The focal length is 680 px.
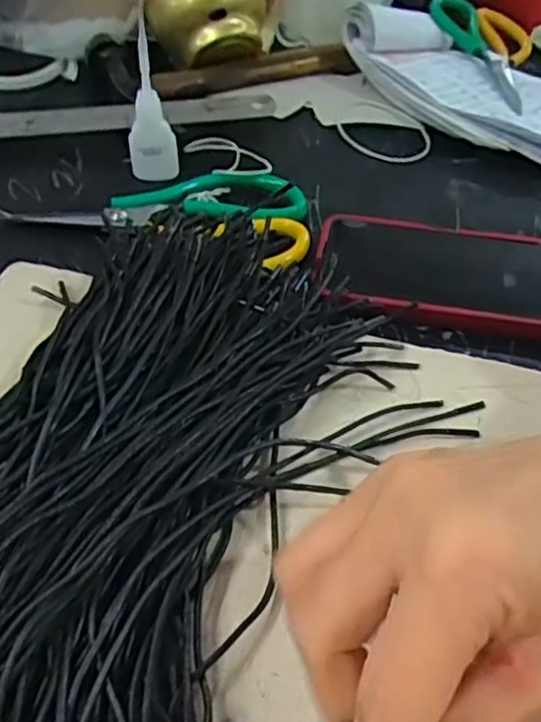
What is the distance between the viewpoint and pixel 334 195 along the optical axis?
1.636 ft

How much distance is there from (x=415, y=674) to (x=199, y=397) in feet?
0.52

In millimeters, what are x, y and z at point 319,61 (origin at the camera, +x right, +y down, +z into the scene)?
(41, -251, 585)

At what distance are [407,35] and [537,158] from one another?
193 mm

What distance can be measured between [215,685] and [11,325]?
0.684 feet

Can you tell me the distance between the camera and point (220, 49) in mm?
551

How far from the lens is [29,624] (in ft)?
0.69

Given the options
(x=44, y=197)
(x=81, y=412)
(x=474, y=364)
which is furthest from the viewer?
(x=44, y=197)

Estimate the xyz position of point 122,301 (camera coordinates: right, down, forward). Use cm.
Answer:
(-6.7, -2.6, 30.9)

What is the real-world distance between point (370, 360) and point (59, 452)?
0.515 feet

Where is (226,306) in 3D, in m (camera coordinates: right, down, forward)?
(-0.021, -0.026, 0.334)

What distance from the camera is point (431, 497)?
0.16 metres

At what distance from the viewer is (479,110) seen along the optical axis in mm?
549

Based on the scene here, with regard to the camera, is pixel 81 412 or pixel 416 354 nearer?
pixel 81 412

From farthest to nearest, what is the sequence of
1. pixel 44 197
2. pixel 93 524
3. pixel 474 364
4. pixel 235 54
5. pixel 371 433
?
pixel 235 54 > pixel 44 197 > pixel 474 364 > pixel 371 433 > pixel 93 524

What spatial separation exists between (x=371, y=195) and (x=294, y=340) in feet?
0.73

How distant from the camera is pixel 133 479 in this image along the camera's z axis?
0.818 ft

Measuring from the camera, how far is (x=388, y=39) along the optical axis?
0.59 meters

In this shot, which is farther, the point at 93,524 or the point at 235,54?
the point at 235,54

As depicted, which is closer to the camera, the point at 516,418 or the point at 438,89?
the point at 516,418

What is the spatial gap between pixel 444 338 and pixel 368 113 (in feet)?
0.83

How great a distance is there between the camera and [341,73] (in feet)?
1.94

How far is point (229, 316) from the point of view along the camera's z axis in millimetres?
330
